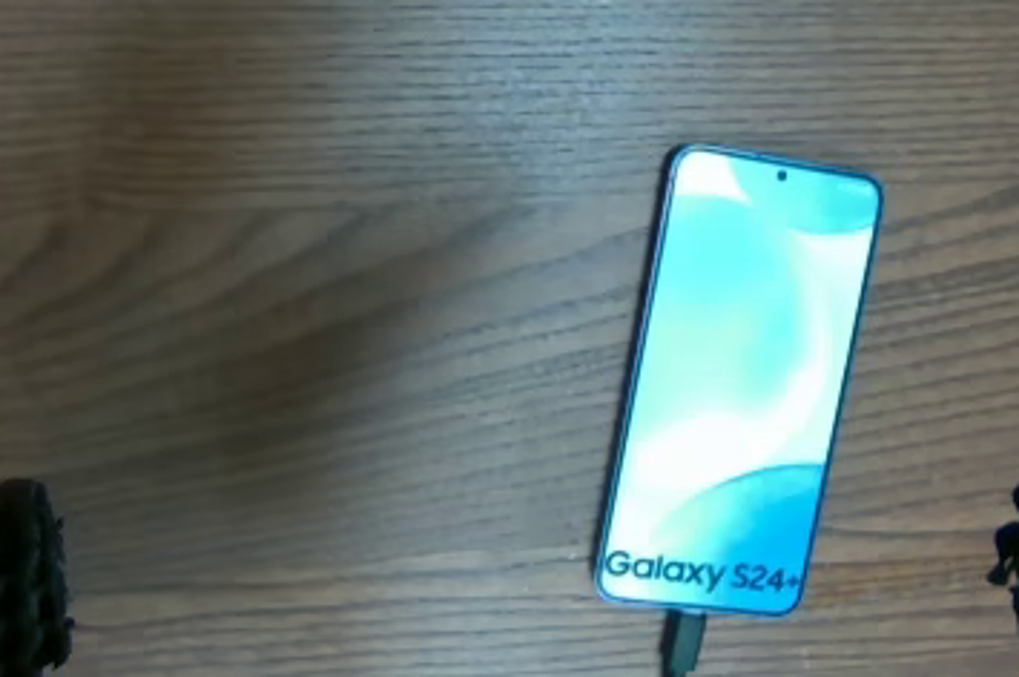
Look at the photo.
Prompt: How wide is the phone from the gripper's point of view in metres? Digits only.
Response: 0.074

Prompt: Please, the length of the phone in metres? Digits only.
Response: 0.158

